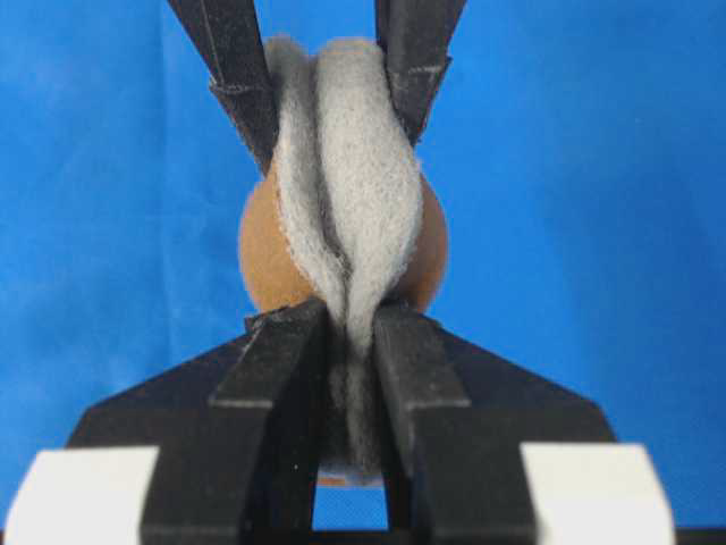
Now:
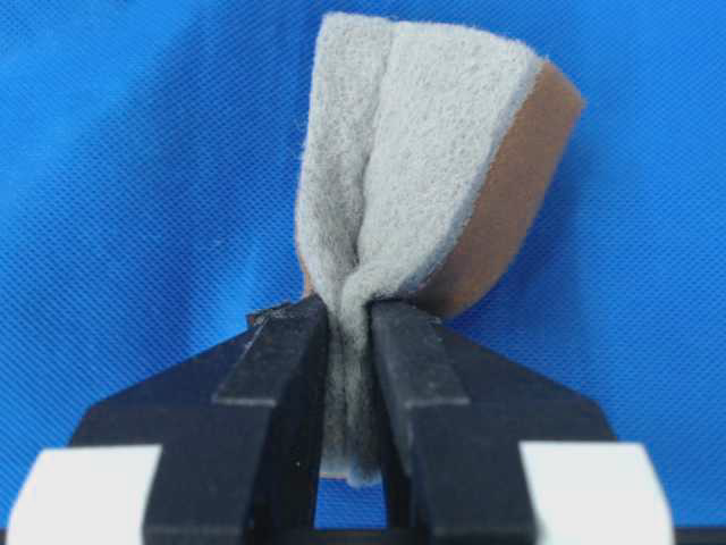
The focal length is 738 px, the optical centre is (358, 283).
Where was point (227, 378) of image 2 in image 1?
on the gripper
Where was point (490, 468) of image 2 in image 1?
on the gripper
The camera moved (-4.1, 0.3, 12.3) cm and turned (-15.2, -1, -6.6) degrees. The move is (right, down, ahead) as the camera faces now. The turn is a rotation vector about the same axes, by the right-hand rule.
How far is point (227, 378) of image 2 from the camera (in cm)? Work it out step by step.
Match in image 1: it moves with the camera, so can't triangulate
Depth ≈ 9.2 cm
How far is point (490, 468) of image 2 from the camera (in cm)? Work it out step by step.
Match in image 1: it moves with the camera, so can't triangulate
Depth ≈ 7.1 cm
